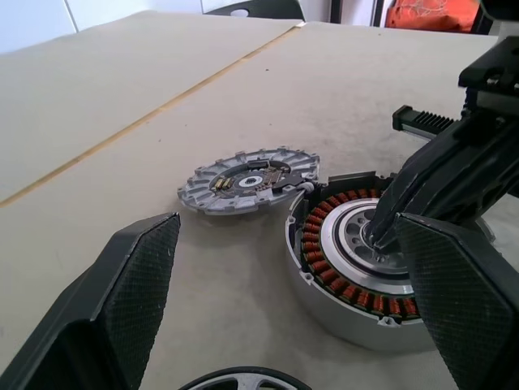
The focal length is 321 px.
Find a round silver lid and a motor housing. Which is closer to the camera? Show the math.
Round silver lid: at (247, 174), depth: about 21.8 cm
Motor housing: at (357, 280), depth: about 13.4 cm
Compare the depths: 13.4 < 21.8
Closer: motor housing
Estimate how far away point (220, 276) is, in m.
0.167
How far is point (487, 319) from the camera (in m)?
0.062
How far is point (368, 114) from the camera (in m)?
0.300
